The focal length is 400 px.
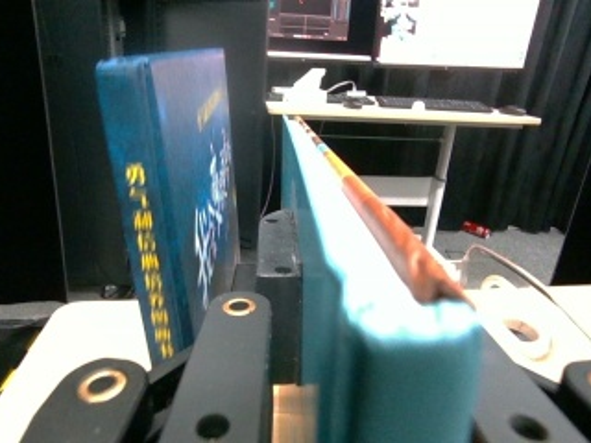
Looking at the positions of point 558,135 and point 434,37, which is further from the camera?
point 558,135

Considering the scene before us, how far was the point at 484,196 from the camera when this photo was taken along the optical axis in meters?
2.412

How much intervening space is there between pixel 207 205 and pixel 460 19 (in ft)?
6.006

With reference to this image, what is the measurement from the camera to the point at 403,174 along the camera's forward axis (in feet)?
6.763

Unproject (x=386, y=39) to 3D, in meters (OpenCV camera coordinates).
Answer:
(0.368, -0.737, 1.642)

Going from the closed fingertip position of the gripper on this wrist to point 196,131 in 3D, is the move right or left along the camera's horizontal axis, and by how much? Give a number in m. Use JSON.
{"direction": "left", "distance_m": 0.036}

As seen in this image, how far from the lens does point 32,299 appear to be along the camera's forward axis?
50.02 inches

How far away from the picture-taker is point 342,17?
5.417ft

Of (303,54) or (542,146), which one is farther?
(542,146)

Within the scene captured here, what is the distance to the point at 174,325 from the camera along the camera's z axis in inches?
3.13

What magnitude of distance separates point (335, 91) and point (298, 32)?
1.086ft

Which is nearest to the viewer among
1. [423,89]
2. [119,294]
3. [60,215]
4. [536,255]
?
[60,215]

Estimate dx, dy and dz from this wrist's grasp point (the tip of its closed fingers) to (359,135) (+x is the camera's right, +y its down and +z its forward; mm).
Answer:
(295, -415, 1807)

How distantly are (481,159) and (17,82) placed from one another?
217.3 cm

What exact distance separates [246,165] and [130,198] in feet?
5.063

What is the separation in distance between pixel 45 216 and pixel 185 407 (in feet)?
4.412

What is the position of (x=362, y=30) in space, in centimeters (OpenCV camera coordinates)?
(27.8, -79.7, 168.5)

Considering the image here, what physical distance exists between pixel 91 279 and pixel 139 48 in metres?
0.993

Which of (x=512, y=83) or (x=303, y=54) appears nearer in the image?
(x=303, y=54)

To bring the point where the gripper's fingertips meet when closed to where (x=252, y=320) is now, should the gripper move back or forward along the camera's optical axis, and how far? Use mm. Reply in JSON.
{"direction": "back", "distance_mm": 43}

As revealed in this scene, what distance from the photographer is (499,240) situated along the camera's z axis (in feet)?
7.710

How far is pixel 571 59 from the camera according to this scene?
2151 mm

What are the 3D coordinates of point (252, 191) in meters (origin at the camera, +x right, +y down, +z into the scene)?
(-0.179, -0.123, 1.625)

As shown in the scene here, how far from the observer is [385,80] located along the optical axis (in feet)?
6.372

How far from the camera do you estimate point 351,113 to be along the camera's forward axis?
4.637ft

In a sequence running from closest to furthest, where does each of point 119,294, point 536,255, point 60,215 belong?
point 60,215
point 119,294
point 536,255

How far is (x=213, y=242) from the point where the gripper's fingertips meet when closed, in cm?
5.3
